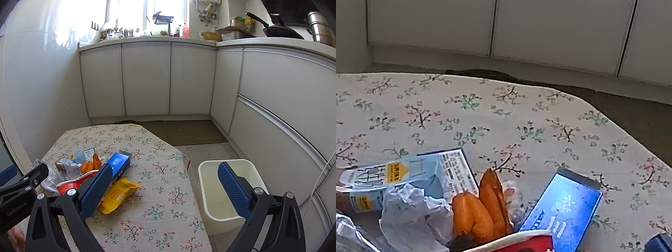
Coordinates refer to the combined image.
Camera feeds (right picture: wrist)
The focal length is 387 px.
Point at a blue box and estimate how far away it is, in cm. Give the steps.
Position in the image: (561, 213)
Edges: (540, 194), (588, 227)
Size in pixels = √((588 − 540)² + (227 − 194)²) = 58 px
True size ≈ 5.7 cm
Distance from the camera = focal length × true size ÷ size in pixels = 387 × 5.7 ÷ 58 = 38.0 cm
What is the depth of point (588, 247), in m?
0.37
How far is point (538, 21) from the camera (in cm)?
106.8
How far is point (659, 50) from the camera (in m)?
1.07
